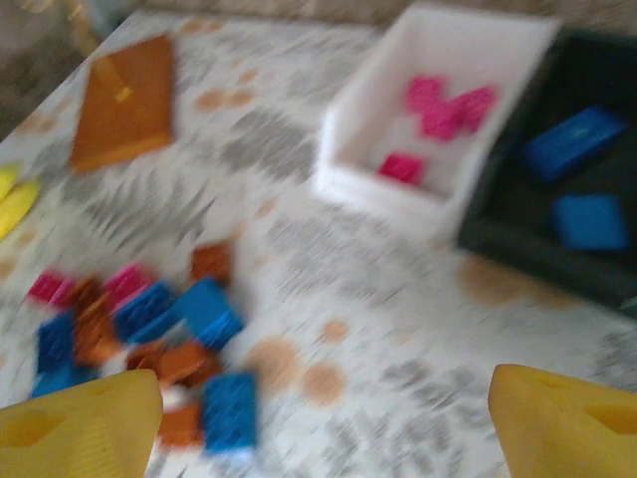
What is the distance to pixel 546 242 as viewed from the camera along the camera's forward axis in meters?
0.239

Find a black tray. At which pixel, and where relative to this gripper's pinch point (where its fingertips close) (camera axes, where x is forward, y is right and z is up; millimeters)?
(528, 250), offset (152, 130, 28)

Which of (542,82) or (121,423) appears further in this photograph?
(542,82)

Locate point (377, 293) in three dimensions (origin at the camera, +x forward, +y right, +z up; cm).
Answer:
(29.6, 4.3, -4.1)

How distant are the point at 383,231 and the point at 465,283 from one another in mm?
76

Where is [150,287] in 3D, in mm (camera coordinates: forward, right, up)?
(319, -141, -40)

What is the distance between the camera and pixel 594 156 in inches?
12.11

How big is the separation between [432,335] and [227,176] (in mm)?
248

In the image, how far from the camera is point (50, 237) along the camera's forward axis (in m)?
0.407

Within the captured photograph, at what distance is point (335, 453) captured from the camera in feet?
0.814

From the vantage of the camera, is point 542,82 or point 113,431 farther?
point 542,82

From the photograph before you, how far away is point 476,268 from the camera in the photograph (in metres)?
0.288

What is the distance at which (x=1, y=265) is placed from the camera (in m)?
0.402

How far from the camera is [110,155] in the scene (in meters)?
0.433

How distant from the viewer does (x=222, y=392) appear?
264mm

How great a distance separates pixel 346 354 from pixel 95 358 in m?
0.201
